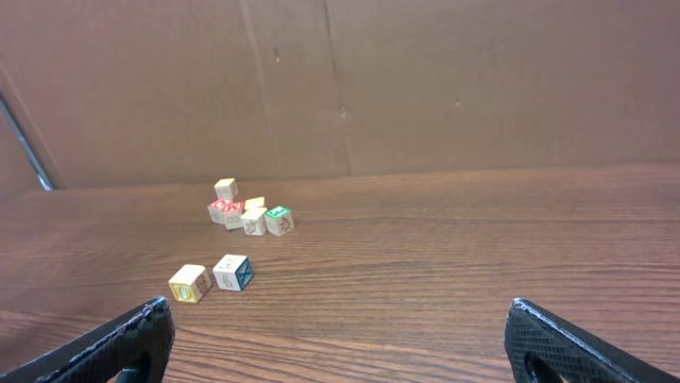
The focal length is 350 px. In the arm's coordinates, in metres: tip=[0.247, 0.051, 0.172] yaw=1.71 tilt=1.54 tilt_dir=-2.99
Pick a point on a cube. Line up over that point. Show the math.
Cube: pixel (277, 217)
Going straight down, the gripper lands: below the picture
Offset right in the picture ~ -0.114 m
Offset up in the picture ~ 0.350 m
Picture right, in the arm's axes = (cos(yaw), sin(yaw)) = (cos(1.71), sin(1.71)) = (-0.139, 0.990)
Picture up, in the arm's axes = (-sin(yaw), cos(yaw)) = (-0.990, -0.139)
Move = offset right * picture right + offset up * picture up = -0.114 * (-0.139, 0.990) + 0.350 * (-0.990, -0.139) = (-0.331, -0.162) m
Target = tip + move = (0.247, 0.051) + (-0.331, -0.162) = (-0.084, -0.111) m
Length of the move = sqrt((-0.331)**2 + (-0.162)**2) = 0.369 m
Lined up before the move (within 0.02 m)? 0.369 >= 0.02, so no
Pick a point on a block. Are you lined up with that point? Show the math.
Block: pixel (189, 282)
Going straight down, the gripper lands: below the picture
Offset right in the picture ~ -0.194 m
Offset up in the picture ~ 0.228 m
Picture right, in the arm's axes = (cos(yaw), sin(yaw)) = (cos(1.71), sin(1.71)) = (-0.139, 0.990)
Picture up, in the arm's axes = (-sin(yaw), cos(yaw)) = (-0.990, -0.139)
Move = offset right * picture right + offset up * picture up = -0.194 * (-0.139, 0.990) + 0.228 * (-0.990, -0.139) = (-0.199, -0.224) m
Target = tip + move = (0.247, 0.051) + (-0.199, -0.224) = (0.048, -0.173) m
Length of the move = sqrt((-0.199)**2 + (-0.224)**2) = 0.300 m
Lined up (within 0.02 m)? 0.300 >= 0.02, so no
